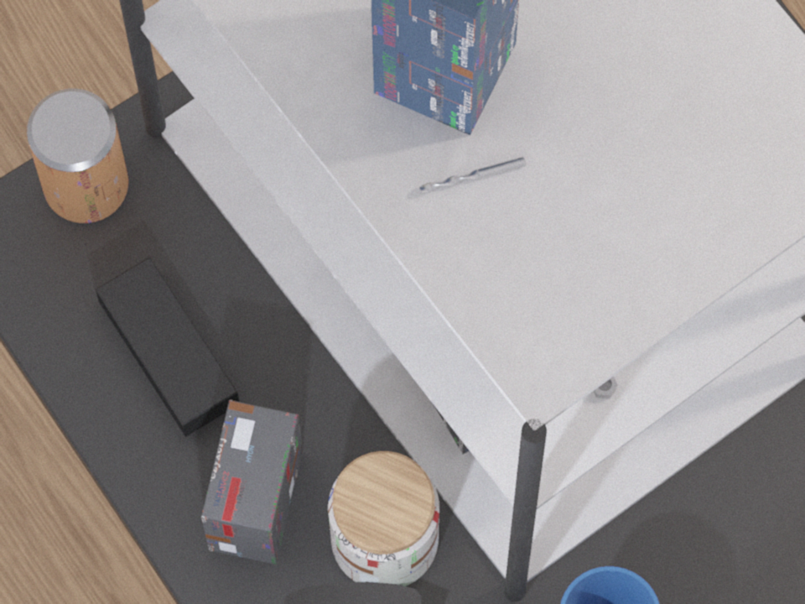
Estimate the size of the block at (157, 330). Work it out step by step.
Real span ≈ 13.2 cm
Edge pixels: (121, 273), (214, 419)
Span in pixels = √((214 - 121)² + (419 - 273)²) = 173 px
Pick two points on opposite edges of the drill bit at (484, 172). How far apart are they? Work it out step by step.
Real span ≈ 6.9 cm
Edge pixels: (420, 190), (525, 161)
Span in pixels = √((525 - 420)² + (190 - 161)²) = 109 px
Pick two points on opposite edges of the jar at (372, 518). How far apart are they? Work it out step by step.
Real span ≈ 7.8 cm
Edge pixels: (329, 518), (438, 518)
Span in pixels = 438 - 329 = 109 px
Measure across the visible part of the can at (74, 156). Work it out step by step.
Real span ≈ 6.5 cm
Edge pixels: (36, 168), (120, 143)
Span in pixels = √((120 - 36)² + (168 - 143)²) = 88 px
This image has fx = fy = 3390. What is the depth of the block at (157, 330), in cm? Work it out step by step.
Depth = focal length · real span / span in pixels = 3390 · 13.2 / 173 = 258.7 cm
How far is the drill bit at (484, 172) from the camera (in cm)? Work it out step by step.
Depth = focal length · real span / span in pixels = 3390 · 6.9 / 109 = 214.6 cm
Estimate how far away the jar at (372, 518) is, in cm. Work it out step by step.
Depth = focal length · real span / span in pixels = 3390 · 7.8 / 109 = 242.6 cm
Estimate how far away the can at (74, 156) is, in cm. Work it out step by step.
Depth = focal length · real span / span in pixels = 3390 · 6.5 / 88 = 250.4 cm
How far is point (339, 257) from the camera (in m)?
2.374
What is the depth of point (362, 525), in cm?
242.0
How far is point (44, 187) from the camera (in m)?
2.572
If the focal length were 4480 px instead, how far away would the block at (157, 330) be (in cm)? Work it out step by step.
Depth = focal length · real span / span in pixels = 4480 · 13.2 / 173 = 341.8 cm
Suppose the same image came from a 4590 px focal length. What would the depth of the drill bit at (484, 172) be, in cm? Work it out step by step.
Depth = focal length · real span / span in pixels = 4590 · 6.9 / 109 = 290.6 cm
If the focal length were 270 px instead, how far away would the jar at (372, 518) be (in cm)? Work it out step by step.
Depth = focal length · real span / span in pixels = 270 · 7.8 / 109 = 19.3 cm
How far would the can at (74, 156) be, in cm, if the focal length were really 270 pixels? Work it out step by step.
Depth = focal length · real span / span in pixels = 270 · 6.5 / 88 = 19.9 cm
